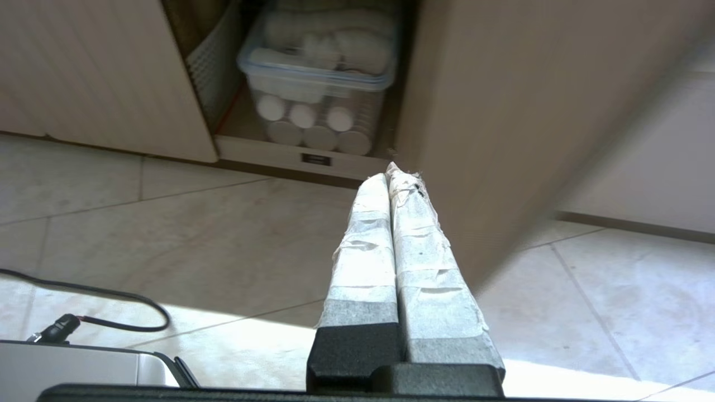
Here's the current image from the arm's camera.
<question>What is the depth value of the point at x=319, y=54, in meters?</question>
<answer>0.742 m</answer>
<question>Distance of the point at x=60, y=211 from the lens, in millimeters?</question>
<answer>813 mm</answer>
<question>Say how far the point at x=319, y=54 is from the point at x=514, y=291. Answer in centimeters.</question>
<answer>66.0 cm</answer>
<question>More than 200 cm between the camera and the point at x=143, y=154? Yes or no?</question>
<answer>no</answer>
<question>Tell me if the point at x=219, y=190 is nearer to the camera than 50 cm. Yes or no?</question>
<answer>no</answer>
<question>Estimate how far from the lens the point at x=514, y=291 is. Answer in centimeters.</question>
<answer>78.6 cm</answer>
